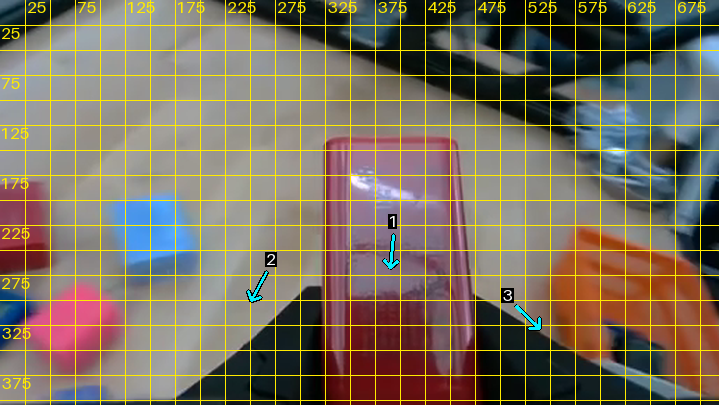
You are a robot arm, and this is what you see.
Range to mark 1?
approximately 8.3cm
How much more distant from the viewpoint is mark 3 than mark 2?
approximately 5.7cm
